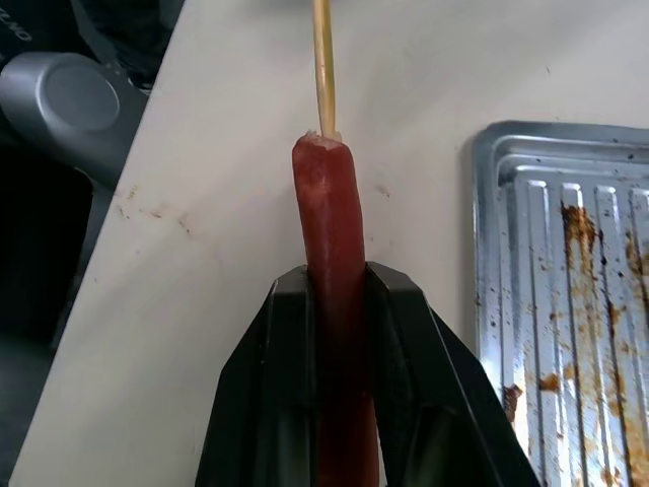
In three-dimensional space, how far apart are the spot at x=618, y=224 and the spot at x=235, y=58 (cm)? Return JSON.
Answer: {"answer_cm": 17.3}
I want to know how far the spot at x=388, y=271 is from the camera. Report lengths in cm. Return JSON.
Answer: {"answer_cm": 8.9}
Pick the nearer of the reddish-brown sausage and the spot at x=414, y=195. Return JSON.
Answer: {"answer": "reddish-brown sausage"}
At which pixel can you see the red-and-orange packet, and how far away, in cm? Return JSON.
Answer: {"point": null, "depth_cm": null}
